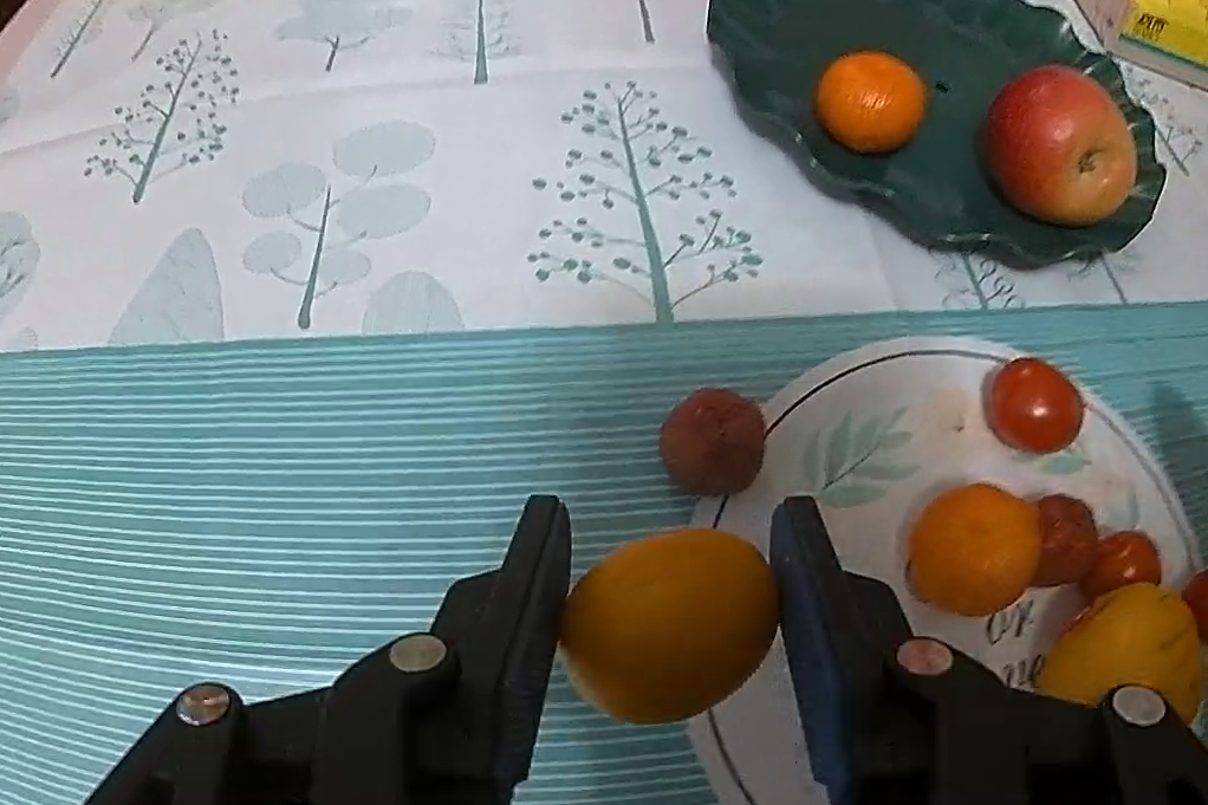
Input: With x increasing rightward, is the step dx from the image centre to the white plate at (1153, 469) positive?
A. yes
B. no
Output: A.
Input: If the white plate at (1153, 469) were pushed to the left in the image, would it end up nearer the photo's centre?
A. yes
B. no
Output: A.
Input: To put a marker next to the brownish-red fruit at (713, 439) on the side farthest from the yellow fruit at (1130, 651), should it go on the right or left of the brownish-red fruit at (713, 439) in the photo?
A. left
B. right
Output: A.
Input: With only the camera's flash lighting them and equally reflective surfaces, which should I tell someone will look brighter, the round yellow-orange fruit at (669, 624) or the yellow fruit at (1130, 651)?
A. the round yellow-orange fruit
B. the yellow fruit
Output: A.
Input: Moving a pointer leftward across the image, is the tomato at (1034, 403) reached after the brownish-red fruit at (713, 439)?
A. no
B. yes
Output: A.
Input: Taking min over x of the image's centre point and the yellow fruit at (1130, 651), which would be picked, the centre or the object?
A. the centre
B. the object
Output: A.
